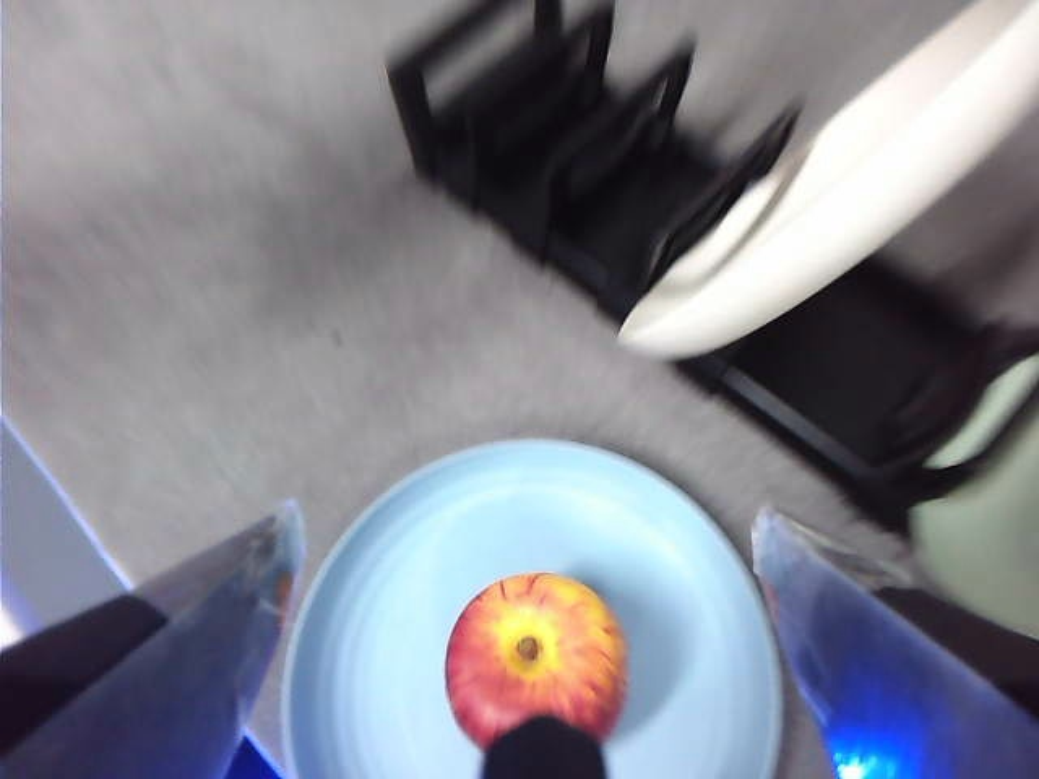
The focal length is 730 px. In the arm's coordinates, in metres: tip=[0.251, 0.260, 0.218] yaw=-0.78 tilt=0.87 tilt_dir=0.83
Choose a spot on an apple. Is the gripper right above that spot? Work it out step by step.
Apple: pixel (536, 645)
Going straight down, the gripper lands at: (542, 654)
Error right in the image: about -0.003 m
Error up in the image: about 0.003 m
Image right, in the arm's axes = (cos(yaw), sin(yaw)) = (cos(-0.78), sin(-0.78)) = (0.711, -0.703)
Image up, in the arm's axes = (-sin(yaw), cos(yaw)) = (0.703, 0.711)
Move = error right * image right + error up * image up = -0.003 * (0.711, -0.703) + 0.003 * (0.703, 0.711) = (0.000, 0.004) m
Goal = tip + move = (0.251, 0.260) + (0.000, 0.004) = (0.251, 0.264) m
Distance to move = sqrt(0.000^2 + 0.004^2) = 0.004 m
Lined up (within 0.02 m)? 0.004 < 0.02, so yes
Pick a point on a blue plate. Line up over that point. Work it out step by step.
Blue plate: pixel (492, 512)
Going straight down, the gripper lands at: (542, 654)
Error right in the image: about -0.025 m
Error up in the image: about 0.071 m
Image right, in the arm's axes = (cos(yaw), sin(yaw)) = (cos(-0.78), sin(-0.78)) = (0.711, -0.703)
Image up, in the arm's axes = (-sin(yaw), cos(yaw)) = (0.703, 0.711)
Move = error right * image right + error up * image up = -0.025 * (0.711, -0.703) + 0.071 * (0.703, 0.711) = (0.032, 0.068) m
Goal = tip + move = (0.251, 0.260) + (0.032, 0.068) = (0.283, 0.328) m
Distance to move = sqrt(0.032^2 + 0.068^2) = 0.075 m
Lined up before the move (within 0.02 m)? 0.075 >= 0.02, so no
